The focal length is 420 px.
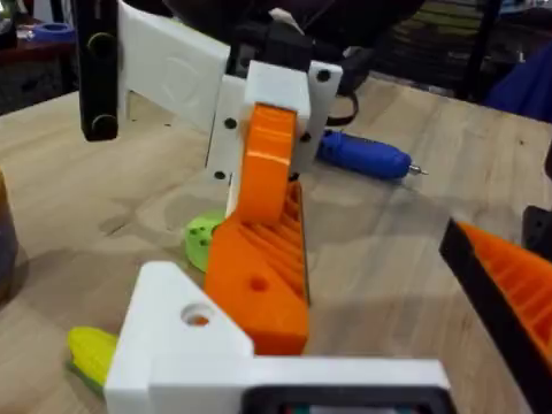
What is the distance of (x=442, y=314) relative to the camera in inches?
15.19

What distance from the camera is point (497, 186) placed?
0.592 meters

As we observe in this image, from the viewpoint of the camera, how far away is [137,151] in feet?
1.784

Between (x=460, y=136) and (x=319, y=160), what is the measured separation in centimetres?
28.9

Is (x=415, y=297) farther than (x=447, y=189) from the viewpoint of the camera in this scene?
No

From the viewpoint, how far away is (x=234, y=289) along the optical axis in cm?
10.0

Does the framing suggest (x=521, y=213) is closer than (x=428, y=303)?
No

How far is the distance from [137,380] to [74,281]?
1.068 feet

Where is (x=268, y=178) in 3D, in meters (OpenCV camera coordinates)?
(-0.003, -0.010, 0.143)

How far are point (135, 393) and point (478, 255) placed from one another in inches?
4.04

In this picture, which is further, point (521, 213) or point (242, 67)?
point (521, 213)

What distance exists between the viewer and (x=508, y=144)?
28.33 inches

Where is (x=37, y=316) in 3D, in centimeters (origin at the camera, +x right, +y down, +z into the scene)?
(-18.7, 8.6, 31.7)

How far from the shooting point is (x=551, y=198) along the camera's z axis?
58.2 centimetres

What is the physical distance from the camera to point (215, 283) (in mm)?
101

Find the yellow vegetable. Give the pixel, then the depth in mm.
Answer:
(93, 352), 270 mm

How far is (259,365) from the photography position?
69 mm

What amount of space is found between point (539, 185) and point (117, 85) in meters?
0.588
